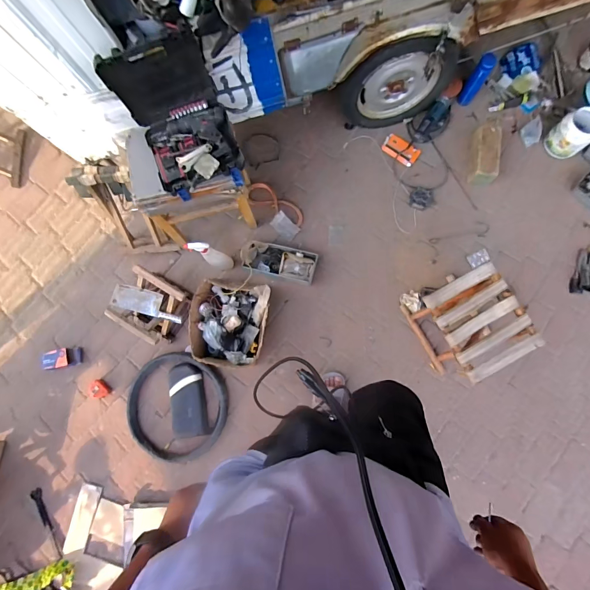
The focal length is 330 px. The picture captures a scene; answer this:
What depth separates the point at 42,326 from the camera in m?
1.438

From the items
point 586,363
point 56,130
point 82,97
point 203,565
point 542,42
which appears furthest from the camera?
point 542,42

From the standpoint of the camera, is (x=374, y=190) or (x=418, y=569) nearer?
(x=418, y=569)

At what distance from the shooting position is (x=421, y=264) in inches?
54.07

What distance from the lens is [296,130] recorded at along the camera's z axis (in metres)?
1.454

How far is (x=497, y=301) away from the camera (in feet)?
3.529

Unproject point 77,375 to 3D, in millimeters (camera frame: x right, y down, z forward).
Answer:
(-922, 341, 1395)

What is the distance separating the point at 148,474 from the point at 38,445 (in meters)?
0.495

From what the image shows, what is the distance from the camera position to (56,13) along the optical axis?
2.409ft

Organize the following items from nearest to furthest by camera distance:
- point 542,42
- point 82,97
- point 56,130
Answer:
point 82,97 → point 56,130 → point 542,42

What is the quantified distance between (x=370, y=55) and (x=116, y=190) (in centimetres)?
101.5

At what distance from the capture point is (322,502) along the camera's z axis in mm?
258

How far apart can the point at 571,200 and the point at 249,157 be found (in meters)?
1.341

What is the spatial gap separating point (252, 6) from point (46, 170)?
4.191 ft

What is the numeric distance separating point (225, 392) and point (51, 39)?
1200 mm

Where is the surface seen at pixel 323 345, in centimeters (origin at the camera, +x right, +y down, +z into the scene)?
(11.7, 21.1, 136.9)

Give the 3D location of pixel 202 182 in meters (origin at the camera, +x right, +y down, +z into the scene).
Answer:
(-0.275, -0.336, 0.981)

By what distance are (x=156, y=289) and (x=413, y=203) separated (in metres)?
1.129

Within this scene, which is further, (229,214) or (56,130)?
(229,214)

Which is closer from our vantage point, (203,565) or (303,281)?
(203,565)

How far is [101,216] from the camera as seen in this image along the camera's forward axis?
1497 mm

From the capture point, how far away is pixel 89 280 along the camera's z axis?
1451 millimetres

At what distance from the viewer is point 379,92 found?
127.0cm
